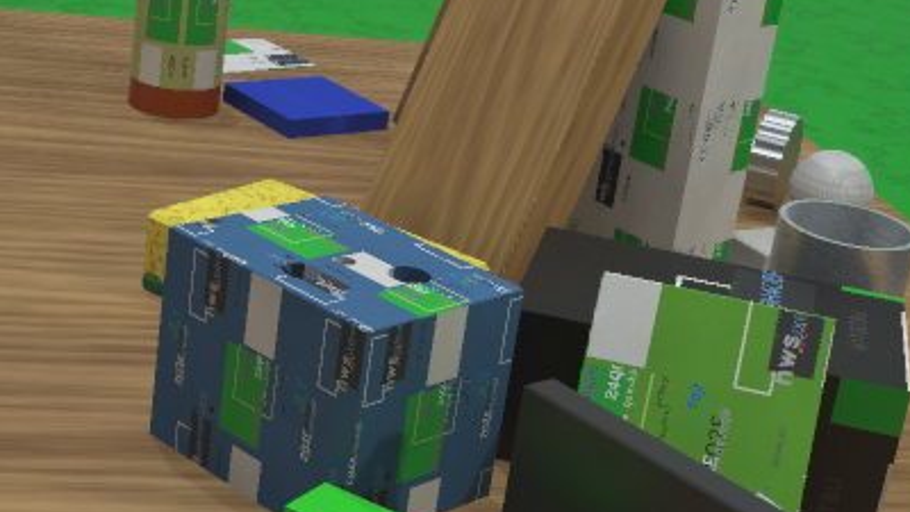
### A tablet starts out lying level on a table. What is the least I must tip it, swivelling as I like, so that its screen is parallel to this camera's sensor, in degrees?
Approximately 69 degrees

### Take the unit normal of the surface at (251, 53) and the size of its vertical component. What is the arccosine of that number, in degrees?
Approximately 0 degrees

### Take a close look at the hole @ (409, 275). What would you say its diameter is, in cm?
Approximately 1.4 cm

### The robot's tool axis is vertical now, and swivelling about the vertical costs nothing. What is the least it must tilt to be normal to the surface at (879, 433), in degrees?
Approximately 90 degrees

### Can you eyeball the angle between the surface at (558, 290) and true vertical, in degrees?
Approximately 90 degrees

